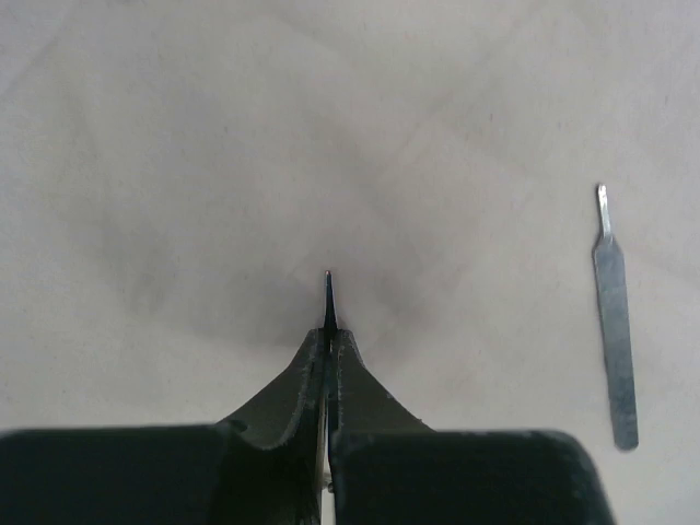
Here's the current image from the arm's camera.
How far away does the spot at pixel <446, 205> sit from the point where this was shot?
a) 13.2 centimeters
b) 7.6 centimeters
a)
Find the distance between the spot at pixel <409, 269> and the camera.
a) 8.4 centimeters
b) 14.1 centimeters
b)
Camera-to-spot at pixel <349, 260> range?
a) 13.8 centimeters
b) 32.3 centimeters
c) 21.1 centimeters
a)
Is the spot at pixel <644, 177> in excess of 7.6 centimeters from the lens?
a) Yes
b) No
a)
What's the distance from my viewpoint to the spot at pixel <154, 222>?
a) 31.9 centimeters
b) 20.3 centimeters
c) 12.9 centimeters
c)
Report the depth value at the spot at pixel <660, 109>.
a) 12.3 centimeters
b) 6.8 centimeters
c) 2.1 centimeters
d) 3.8 centimeters
a)
Camera-to-spot at pixel <334, 243> range?
a) 7.7 centimeters
b) 13.6 centimeters
b)
